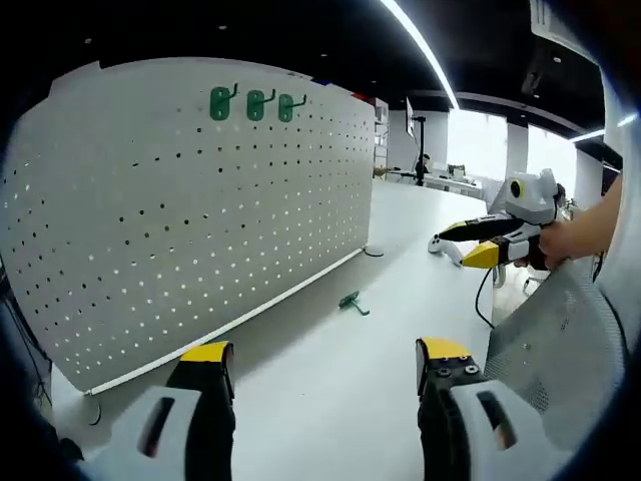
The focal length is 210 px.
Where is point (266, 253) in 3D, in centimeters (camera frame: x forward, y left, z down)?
(31.8, 8.7, 1.3)

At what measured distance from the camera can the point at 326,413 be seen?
0.18 metres

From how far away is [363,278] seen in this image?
437mm

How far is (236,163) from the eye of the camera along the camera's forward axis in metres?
0.24

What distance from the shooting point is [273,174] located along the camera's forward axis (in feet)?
0.94

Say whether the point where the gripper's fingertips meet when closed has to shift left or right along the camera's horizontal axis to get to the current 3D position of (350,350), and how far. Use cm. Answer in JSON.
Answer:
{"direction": "right", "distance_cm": 4.0}

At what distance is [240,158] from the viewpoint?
238 mm

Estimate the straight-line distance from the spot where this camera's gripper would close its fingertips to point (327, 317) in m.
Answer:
0.22

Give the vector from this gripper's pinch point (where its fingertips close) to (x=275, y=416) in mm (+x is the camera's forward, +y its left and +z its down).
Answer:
(49, 50, 139)

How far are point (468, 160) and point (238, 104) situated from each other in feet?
19.15

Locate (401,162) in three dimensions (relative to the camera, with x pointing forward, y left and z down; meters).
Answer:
(4.912, -1.999, -2.106)

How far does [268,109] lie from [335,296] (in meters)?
0.33

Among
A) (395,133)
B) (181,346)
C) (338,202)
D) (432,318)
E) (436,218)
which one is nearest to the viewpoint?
(181,346)

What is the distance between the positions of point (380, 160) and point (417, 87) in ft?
6.79

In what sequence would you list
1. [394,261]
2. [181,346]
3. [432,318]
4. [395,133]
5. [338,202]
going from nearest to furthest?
[181,346]
[432,318]
[338,202]
[394,261]
[395,133]

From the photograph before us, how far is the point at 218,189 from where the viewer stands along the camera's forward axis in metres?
0.23

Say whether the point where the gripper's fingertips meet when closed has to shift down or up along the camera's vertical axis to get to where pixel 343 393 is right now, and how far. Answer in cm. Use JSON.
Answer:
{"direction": "down", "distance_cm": 12.4}

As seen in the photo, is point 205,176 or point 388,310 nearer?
point 205,176

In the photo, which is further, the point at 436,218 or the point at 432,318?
the point at 436,218

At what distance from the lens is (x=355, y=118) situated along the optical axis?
0.38 meters

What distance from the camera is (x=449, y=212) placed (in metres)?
0.96

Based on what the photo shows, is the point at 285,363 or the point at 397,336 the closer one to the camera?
the point at 285,363

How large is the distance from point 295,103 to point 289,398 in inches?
15.63

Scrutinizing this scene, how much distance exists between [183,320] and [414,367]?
317mm

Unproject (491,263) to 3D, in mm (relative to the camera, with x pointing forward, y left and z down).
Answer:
(184, -190, 21)

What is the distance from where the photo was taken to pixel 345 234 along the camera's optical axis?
1.557ft

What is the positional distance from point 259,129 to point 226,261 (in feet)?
0.60
